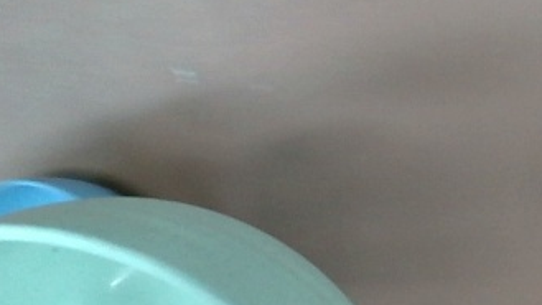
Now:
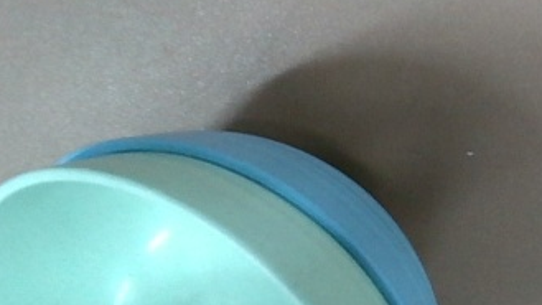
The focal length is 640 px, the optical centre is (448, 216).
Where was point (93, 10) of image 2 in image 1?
[29, 94]
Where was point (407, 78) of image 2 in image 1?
[171, 170]
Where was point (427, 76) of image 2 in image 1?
[180, 172]
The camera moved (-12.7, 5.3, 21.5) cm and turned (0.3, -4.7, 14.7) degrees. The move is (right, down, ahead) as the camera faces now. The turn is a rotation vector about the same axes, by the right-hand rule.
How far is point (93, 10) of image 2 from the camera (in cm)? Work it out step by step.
Same point in image 1: (29, 94)
Lens distortion: too large to triangulate
Depth ~ 19.4 cm
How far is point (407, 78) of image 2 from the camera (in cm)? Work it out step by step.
Same point in image 1: (171, 170)
Lens distortion: small
Corrected for the turn = (171, 170) rotated by (-0.3, 4.7, -14.7) degrees = (229, 238)
Parallax in x = 229 - 407 = -178 px
Pixels from centre = 229 - 448 = -219 px
Depth = (focal length * move right - pixels from centre * move ahead) / parallax = (640 * (-12.7) - (-219) * 21.5) / (-178) = (-8128 - (-4708.5)) / (-178) = -3419.5 / (-178) = 19.2 cm
